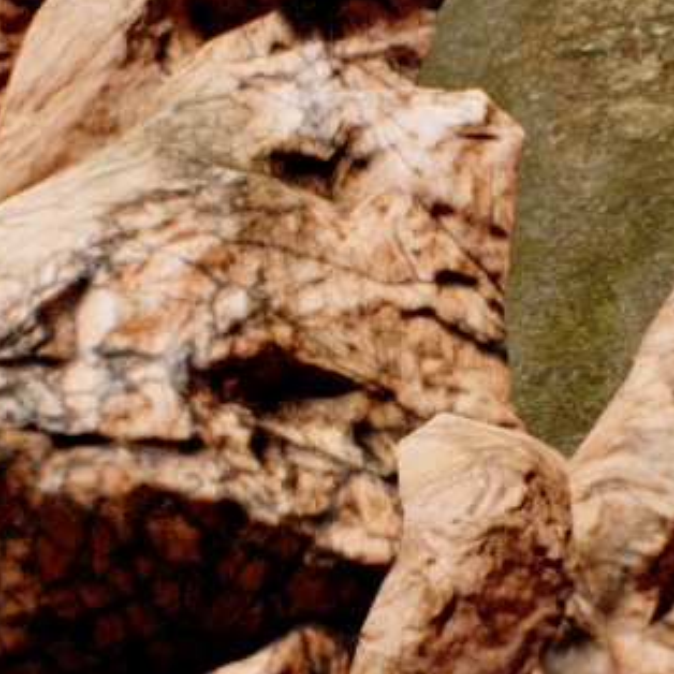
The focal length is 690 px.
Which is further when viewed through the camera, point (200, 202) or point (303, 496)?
point (200, 202)

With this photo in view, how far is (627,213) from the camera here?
11.0m

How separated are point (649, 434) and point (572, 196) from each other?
5097 millimetres

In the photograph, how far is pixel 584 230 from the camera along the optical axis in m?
11.2

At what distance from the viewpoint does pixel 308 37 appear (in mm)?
14312

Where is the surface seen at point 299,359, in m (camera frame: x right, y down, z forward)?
(-0.50, 0.32, 8.87)

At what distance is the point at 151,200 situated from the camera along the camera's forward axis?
9698 mm

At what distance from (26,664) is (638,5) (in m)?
13.7

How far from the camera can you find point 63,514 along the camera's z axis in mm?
7214

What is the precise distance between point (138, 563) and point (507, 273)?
7.44m

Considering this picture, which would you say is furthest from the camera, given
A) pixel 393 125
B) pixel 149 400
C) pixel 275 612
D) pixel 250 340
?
pixel 393 125

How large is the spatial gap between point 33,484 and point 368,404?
13.8 ft

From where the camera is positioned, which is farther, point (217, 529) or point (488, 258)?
point (488, 258)

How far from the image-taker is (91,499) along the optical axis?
7.21 meters

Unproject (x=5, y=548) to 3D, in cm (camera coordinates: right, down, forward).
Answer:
(-360, 231, 723)

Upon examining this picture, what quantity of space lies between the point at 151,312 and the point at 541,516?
519 cm

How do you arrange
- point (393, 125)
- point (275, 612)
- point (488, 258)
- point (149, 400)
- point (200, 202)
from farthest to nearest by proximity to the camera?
point (393, 125) → point (488, 258) → point (200, 202) → point (149, 400) → point (275, 612)

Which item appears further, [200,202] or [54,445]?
[200,202]

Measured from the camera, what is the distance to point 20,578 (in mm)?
7246

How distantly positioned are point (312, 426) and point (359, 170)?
18.9 feet

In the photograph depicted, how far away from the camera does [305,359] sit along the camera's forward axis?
892cm

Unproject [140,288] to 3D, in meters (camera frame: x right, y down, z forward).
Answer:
(-2.48, -0.58, 8.58)

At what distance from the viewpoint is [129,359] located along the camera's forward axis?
790 centimetres
